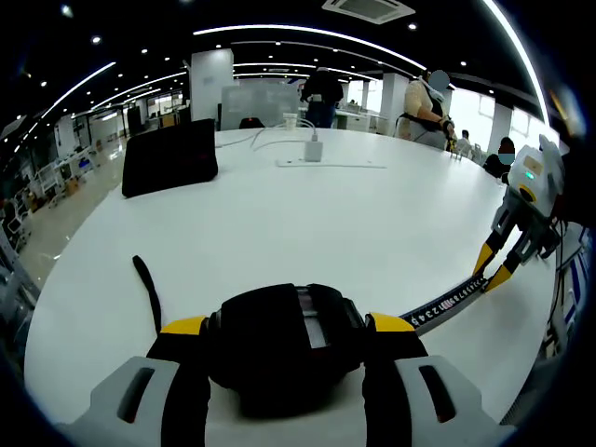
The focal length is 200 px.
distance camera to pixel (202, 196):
33.3 centimetres
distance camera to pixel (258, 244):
24.1 centimetres
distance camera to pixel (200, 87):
367.9 centimetres
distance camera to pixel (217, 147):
62.9 centimetres
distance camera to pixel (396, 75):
388.4 centimetres
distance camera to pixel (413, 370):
4.5 centimetres
